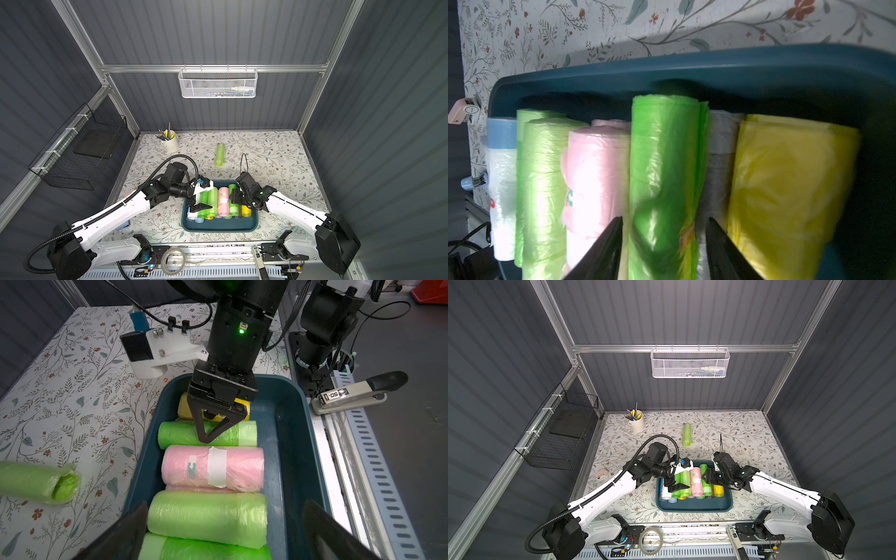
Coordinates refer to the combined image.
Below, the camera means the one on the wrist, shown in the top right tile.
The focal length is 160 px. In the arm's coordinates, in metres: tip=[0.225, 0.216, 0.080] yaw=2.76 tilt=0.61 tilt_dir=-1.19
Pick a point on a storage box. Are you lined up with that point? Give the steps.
Storage box: at (690, 67)
Where the gripper would land if lowered vertically: (666, 226)
Gap right in the picture ~ 0.016 m
Gap up in the picture ~ 0.084 m
Picture right, in the arm's axes = (cos(yaw), sin(yaw)) = (cos(2.76), sin(2.76)) = (-0.928, 0.372)
Picture up, in the arm's axes = (-sin(yaw), cos(yaw)) = (-0.372, -0.928)
Move = gap right * picture right + gap up * picture up = 0.016 * (-0.928, 0.372) + 0.084 * (-0.372, -0.928) = (-0.046, -0.072) m
New position = tip + move = (0.225, 0.216) + (-0.046, -0.072) = (0.179, 0.144) m
Length of the move = sqrt((-0.046)**2 + (-0.072)**2) = 0.085 m
Lined up (within 0.02 m)? 0.085 >= 0.02, so no
